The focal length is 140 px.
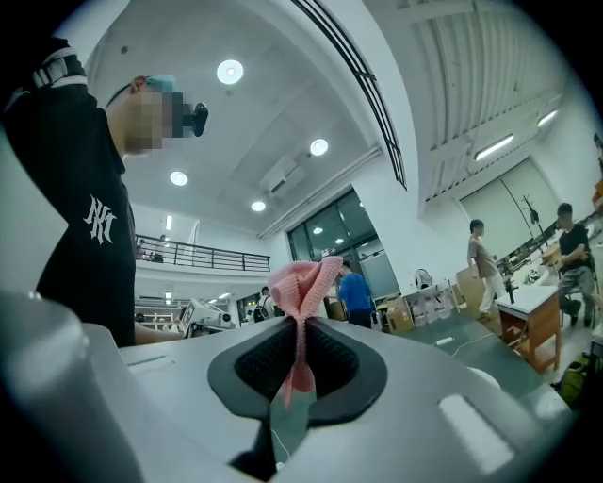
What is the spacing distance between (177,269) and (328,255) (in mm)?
5032

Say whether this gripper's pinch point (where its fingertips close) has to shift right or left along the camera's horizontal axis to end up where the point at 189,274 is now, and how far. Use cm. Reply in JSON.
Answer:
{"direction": "left", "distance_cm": 345.4}

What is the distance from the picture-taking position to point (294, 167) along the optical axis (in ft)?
15.209

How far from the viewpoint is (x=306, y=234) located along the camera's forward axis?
613.0 centimetres

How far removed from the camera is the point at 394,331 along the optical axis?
8.525 ft

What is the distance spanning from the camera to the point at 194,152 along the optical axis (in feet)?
11.936

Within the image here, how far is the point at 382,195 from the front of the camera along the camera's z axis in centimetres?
397.9

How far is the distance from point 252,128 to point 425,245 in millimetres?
6050

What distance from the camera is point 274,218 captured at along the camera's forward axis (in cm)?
696.4

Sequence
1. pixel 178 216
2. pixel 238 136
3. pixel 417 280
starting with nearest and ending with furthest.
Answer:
pixel 417 280 → pixel 238 136 → pixel 178 216

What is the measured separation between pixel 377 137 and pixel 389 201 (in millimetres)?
2059

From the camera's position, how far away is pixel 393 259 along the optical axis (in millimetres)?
3533

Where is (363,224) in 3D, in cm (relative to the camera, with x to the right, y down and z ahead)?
(214.2, -69.7, 457.3)

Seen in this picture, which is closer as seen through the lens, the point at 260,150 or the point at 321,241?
the point at 260,150

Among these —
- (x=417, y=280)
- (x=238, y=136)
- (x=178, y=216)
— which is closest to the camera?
(x=417, y=280)

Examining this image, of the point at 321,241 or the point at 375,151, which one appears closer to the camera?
the point at 375,151

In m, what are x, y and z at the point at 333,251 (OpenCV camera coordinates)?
(1.211, 0.253, 5.149)

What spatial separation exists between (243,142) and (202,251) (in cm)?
409.0

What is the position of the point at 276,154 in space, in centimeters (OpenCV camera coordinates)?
(-85.0, -325.2, 458.6)

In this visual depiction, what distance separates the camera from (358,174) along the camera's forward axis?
458.7 centimetres

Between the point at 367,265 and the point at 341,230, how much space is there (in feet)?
5.172

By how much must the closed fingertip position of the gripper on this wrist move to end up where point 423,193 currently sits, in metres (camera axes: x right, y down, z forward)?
(2.500, -1.079, 2.148)

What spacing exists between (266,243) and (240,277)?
8.260ft

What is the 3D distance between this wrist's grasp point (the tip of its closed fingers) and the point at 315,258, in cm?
553.6

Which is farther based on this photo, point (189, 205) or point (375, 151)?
point (189, 205)

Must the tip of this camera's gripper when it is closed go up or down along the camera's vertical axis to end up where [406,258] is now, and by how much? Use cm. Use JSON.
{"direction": "down", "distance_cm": 33.2}

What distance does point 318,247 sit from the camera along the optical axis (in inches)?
222.09
